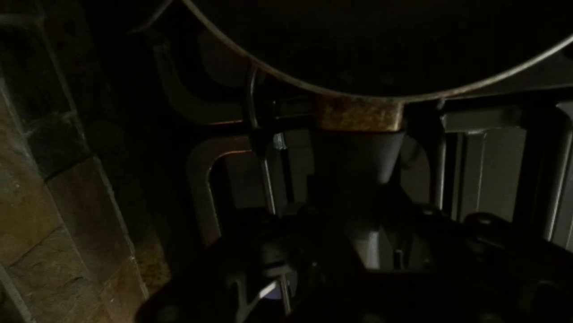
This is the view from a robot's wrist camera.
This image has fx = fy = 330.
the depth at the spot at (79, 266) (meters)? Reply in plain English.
The spot at (79, 266) sits 0.240m from the camera.

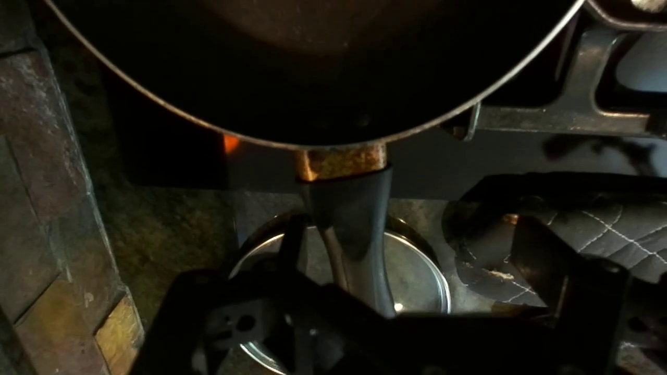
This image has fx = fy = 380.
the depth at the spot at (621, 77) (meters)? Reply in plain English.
The spot at (621, 77) sits 0.225m from the camera.

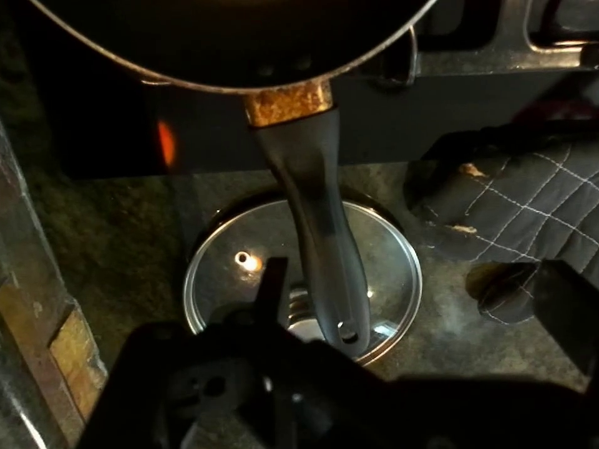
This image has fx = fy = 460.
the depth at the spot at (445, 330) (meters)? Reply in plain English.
The spot at (445, 330) sits 0.420m from the camera.

